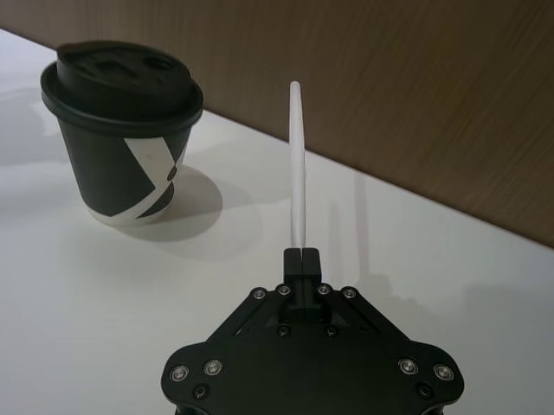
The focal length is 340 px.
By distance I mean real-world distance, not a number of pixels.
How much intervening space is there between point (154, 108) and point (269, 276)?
14.2 centimetres

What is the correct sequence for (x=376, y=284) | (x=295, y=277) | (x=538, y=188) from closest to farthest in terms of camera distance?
1. (x=295, y=277)
2. (x=376, y=284)
3. (x=538, y=188)

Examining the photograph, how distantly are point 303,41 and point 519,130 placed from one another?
0.721ft

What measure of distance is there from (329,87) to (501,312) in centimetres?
27.2

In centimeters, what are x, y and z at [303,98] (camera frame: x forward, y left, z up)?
(35.4, -2.6, 11.3)

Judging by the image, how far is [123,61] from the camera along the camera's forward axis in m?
0.20

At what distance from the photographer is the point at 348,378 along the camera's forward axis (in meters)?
0.10

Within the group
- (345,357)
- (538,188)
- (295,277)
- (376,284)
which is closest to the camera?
(345,357)

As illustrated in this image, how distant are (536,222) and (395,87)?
216 mm

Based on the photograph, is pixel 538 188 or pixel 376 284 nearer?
pixel 376 284

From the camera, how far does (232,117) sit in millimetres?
390

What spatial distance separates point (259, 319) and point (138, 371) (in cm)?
9.4

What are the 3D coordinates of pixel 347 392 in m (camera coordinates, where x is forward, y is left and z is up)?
(0.098, -0.020, -0.054)

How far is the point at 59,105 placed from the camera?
17.7 cm

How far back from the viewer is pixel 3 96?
0.32m

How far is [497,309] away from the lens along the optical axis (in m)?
0.32

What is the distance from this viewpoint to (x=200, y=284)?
0.23m

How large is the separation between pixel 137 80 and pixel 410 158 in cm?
27.9

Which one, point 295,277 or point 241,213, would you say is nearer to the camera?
point 295,277

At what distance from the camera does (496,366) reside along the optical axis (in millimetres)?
270

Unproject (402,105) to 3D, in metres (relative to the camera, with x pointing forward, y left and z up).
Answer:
(0.331, -0.121, 0.100)

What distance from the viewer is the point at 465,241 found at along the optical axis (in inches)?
14.20

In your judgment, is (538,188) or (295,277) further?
(538,188)
